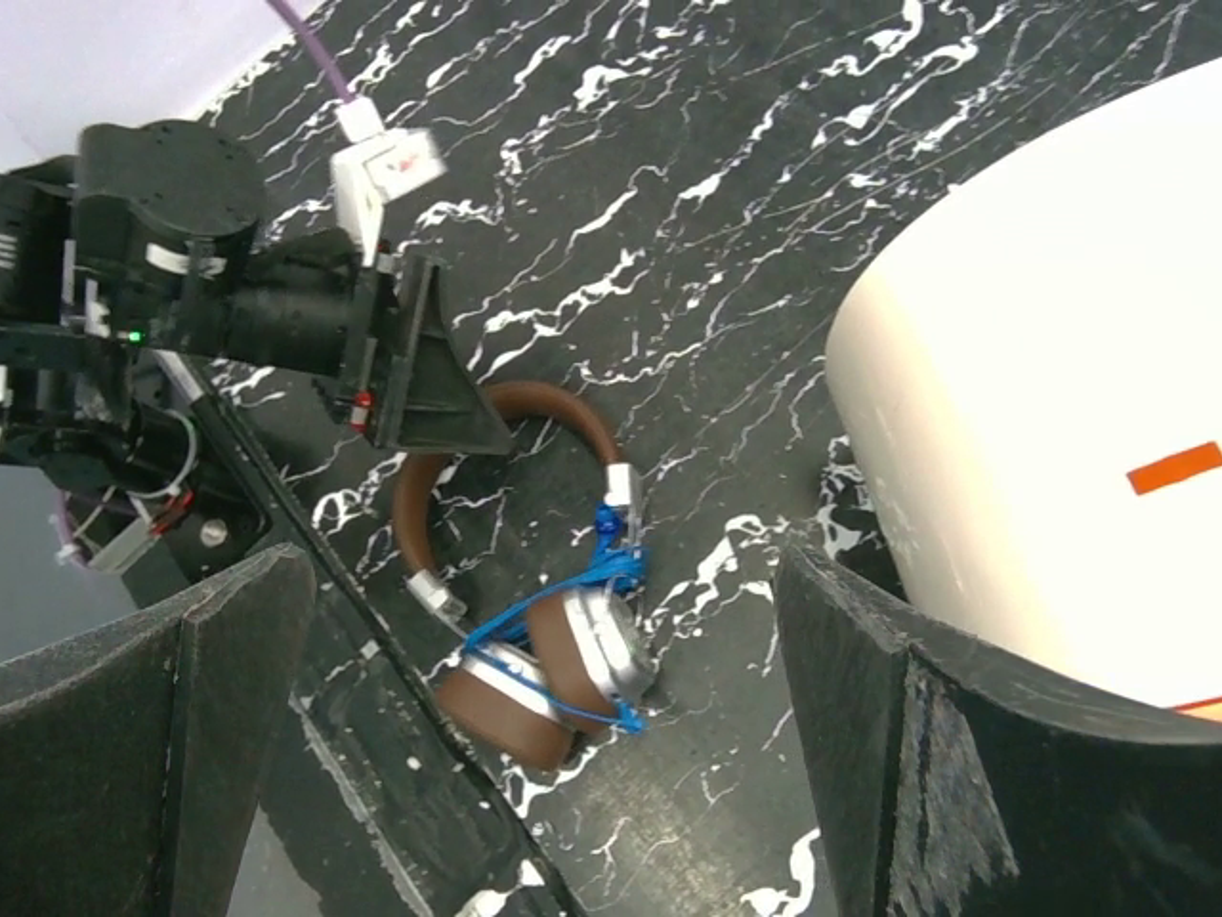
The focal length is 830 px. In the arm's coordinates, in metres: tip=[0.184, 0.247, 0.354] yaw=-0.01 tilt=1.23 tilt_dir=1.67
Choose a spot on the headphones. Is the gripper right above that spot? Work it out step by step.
Headphones: at (506, 723)
Going straight down, the gripper lands at: (730, 693)
Gap right in the picture ≈ -0.104 m
Gap up in the picture ≈ -0.017 m
Picture right, in the arm's axes = (cos(yaw), sin(yaw)) = (cos(-0.01), sin(-0.01)) = (1.000, -0.010)
Picture up, in the arm's axes = (-sin(yaw), cos(yaw)) = (0.010, 1.000)
Move = gap right * picture right + gap up * picture up = -0.104 * (1.000, -0.010) + (-0.017) * (0.010, 1.000) = (-0.104, -0.016) m
Target = tip + move = (0.184, 0.247) + (-0.104, -0.016) = (0.080, 0.231) m
Distance to move = sqrt((-0.104)^2 + (-0.016)^2) = 0.105 m
Lined up (within 0.02 m)? 0.105 >= 0.02, so no
